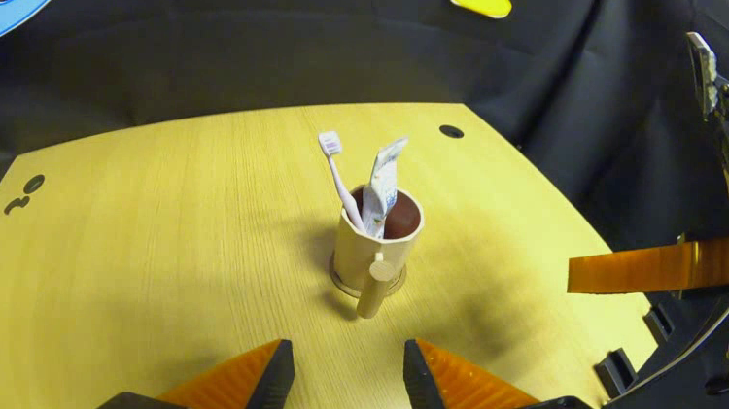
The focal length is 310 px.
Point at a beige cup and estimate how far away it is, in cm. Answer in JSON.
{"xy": [375, 280], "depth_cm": 22.1}
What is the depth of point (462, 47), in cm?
44.0
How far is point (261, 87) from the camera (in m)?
0.46
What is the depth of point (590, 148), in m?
0.53
